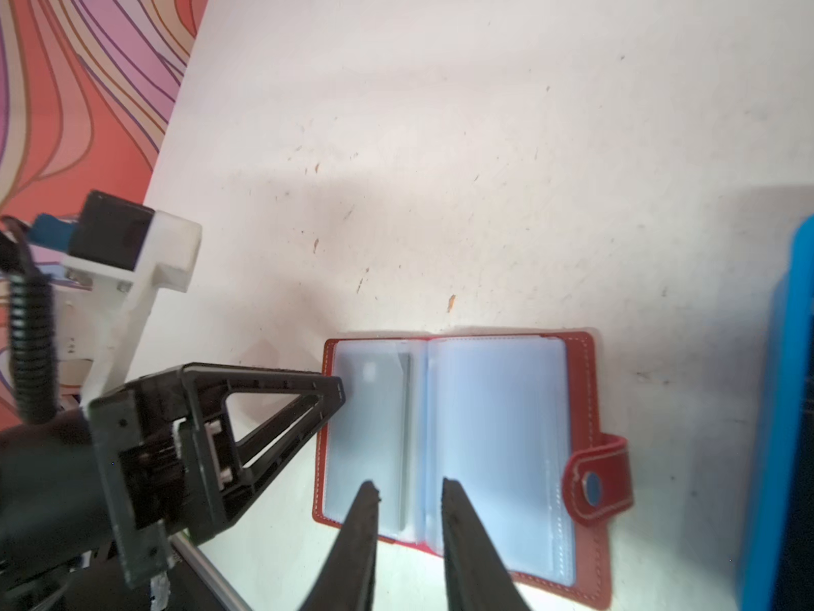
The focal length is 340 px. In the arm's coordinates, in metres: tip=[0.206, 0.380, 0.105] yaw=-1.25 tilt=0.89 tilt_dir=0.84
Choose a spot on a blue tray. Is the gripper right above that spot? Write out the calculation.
Blue tray: pixel (783, 370)
Spot straight below the gripper: (492, 458)
Error right in the picture ≈ 0.096 m
Error up in the picture ≈ 0.032 m
Picture right, in the arm's axes = (cos(yaw), sin(yaw)) = (cos(-1.25), sin(-1.25)) = (0.315, -0.949)
Picture up, in the arm's axes = (-sin(yaw), cos(yaw)) = (0.949, 0.315)
Move = error right × picture right + error up × picture up = 0.096 × (0.315, -0.949) + 0.032 × (0.949, 0.315) = (0.061, -0.081) m
Goal = tip + move = (0.206, 0.380) + (0.061, -0.081) = (0.267, 0.299) m
Length of the move = √(0.061² + (-0.081)²) = 0.101 m
Lined up (within 0.02 m)? 0.101 ≥ 0.02, so no
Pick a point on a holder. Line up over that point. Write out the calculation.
Holder: pixel (492, 423)
Spot straight below the gripper: (492, 458)
Error right in the picture ≈ 0.001 m
Error up in the picture ≈ 0.015 m
Picture right, in the arm's axes = (cos(yaw), sin(yaw)) = (cos(-1.25), sin(-1.25)) = (0.315, -0.949)
Picture up, in the arm's axes = (-sin(yaw), cos(yaw)) = (0.949, 0.315)
Move = error right × picture right + error up × picture up = 0.001 × (0.315, -0.949) + 0.015 × (0.949, 0.315) = (0.015, 0.004) m
Goal = tip + move = (0.206, 0.380) + (0.015, 0.004) = (0.221, 0.384) m
Length of the move = √(0.015² + 0.004²) = 0.016 m
Already lined up (within 0.02 m)? 0.016 < 0.02, so yes
